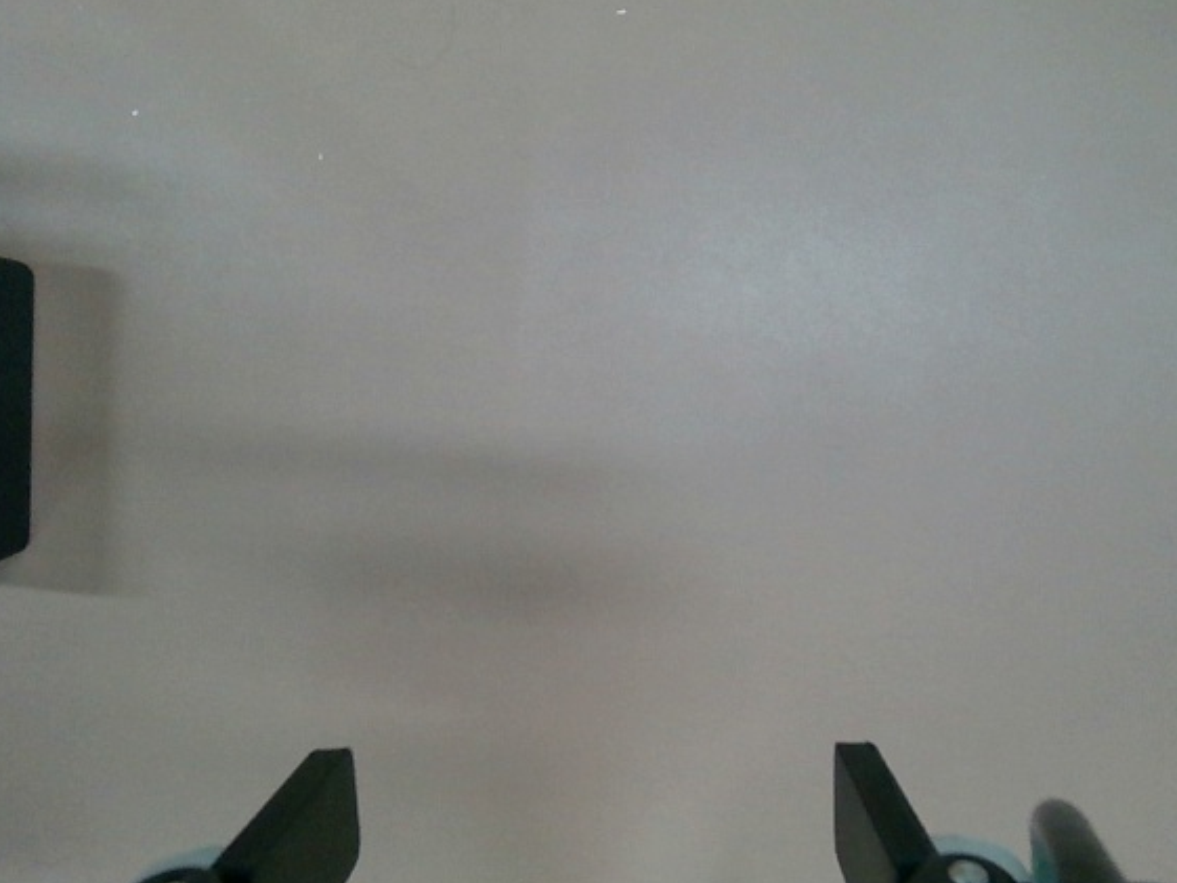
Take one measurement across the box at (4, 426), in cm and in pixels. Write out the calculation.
Real span ≈ 22.0 cm
Opposite edges: (4, 259), (4, 558)
Span in pixels = 558 - 259 = 299 px
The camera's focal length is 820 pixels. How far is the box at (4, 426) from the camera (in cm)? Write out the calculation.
Distance = focal length × real span / span in pixels = 820 × 22.0 / 299 = 60.3 cm
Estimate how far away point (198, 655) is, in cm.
63.9
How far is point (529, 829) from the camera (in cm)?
65.7
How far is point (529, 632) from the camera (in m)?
0.63
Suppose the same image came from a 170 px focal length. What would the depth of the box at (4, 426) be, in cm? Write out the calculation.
Distance = focal length × real span / span in pixels = 170 × 22.0 / 299 = 12.5 cm
